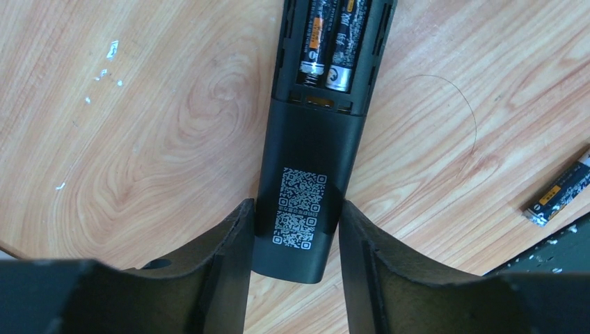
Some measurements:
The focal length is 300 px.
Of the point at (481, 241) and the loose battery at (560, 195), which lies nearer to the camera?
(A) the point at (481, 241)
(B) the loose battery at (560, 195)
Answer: B
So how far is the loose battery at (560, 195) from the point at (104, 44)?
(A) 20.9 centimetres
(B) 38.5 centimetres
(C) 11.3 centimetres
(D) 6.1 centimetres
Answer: A
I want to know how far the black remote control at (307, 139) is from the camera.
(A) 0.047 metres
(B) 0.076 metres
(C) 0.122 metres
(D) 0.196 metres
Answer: C
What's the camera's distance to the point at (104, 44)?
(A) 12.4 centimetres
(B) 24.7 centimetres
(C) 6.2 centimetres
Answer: A
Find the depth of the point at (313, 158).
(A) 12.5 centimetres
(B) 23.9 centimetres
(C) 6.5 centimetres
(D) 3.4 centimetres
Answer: A
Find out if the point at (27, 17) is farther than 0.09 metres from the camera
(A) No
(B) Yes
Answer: B
